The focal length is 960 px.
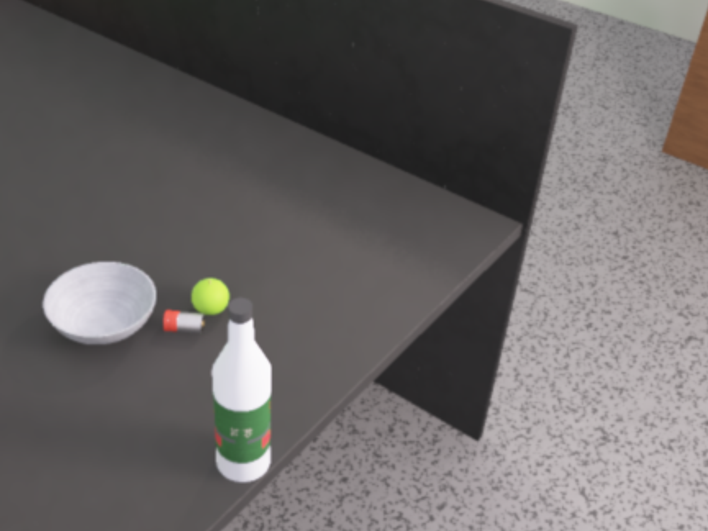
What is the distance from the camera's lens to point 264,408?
1270 mm

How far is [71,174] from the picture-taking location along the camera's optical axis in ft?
6.142

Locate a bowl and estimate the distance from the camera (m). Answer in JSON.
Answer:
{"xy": [100, 302], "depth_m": 1.593}

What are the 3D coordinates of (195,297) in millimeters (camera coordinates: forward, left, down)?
(1566, 259, 52)

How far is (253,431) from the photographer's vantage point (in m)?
1.281

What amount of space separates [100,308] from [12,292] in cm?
16.2

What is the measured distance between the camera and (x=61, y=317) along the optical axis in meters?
1.542

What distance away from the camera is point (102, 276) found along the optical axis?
1.602 metres

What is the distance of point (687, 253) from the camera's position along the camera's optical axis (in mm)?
2824

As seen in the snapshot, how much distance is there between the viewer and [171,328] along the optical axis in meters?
1.542

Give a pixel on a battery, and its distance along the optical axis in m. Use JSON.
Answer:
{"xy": [184, 322], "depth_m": 1.538}

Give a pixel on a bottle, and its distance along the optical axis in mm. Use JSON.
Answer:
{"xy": [241, 400], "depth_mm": 1235}

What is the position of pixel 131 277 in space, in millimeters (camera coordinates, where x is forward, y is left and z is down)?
(1596, 373, 21)

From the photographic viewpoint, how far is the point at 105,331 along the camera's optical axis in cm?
154.3
